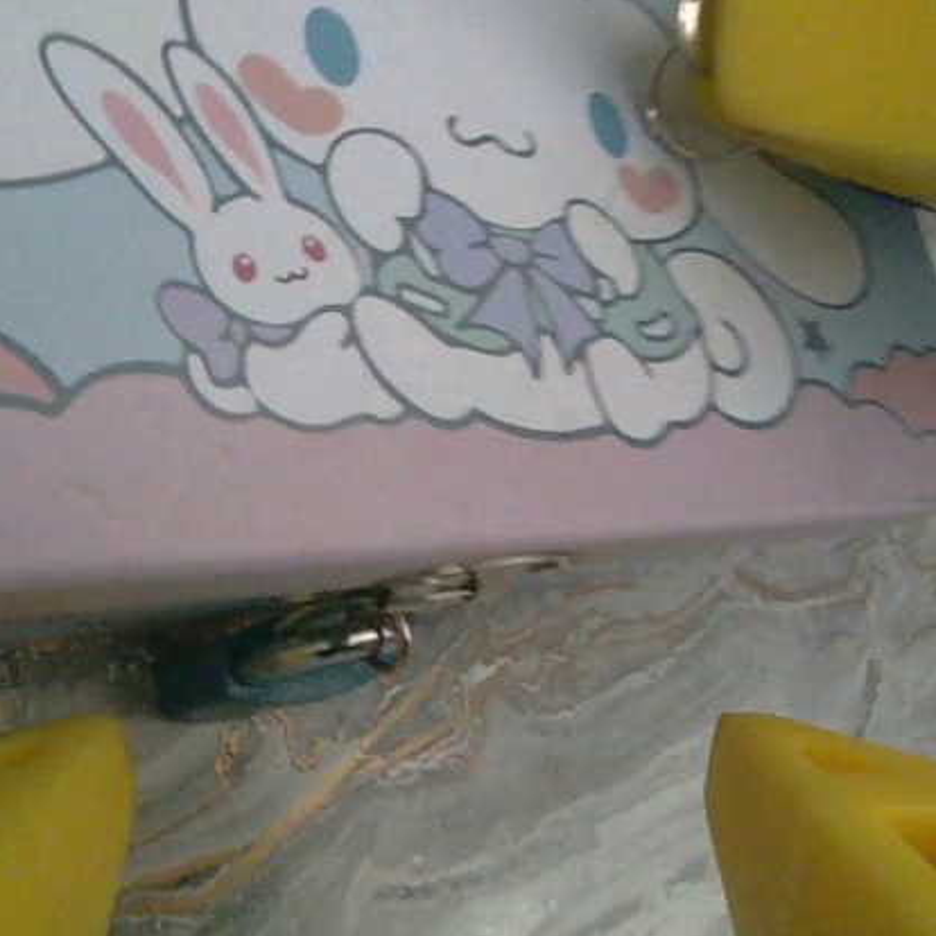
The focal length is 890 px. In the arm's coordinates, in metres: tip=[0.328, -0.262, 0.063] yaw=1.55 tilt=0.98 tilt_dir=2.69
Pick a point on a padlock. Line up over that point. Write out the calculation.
Padlock: pixel (272, 663)
Spot straight below the gripper: (251, 779)
Error right in the image: about -0.012 m, ignoring height (the point only appears right of the landing spot because of the viewpoint)
Error up in the image: about 0.011 m
Image right, in the arm's axes = (cos(yaw), sin(yaw)) = (cos(1.55), sin(1.55)) = (0.021, 1.000)
Image up, in the arm's axes = (-sin(yaw), cos(yaw)) = (-1.000, 0.021)
Move = error right * image right + error up * image up = -0.012 * (0.021, 1.000) + 0.011 * (-1.000, 0.021) = (-0.011, -0.012) m
Goal = tip + move = (0.328, -0.262) + (-0.011, -0.012) = (0.317, -0.274) m
Distance to move = sqrt((-0.011)^2 + (-0.012)^2) = 0.016 m
Lined up to begin with (within 0.02 m)? 0.016 < 0.02, so yes
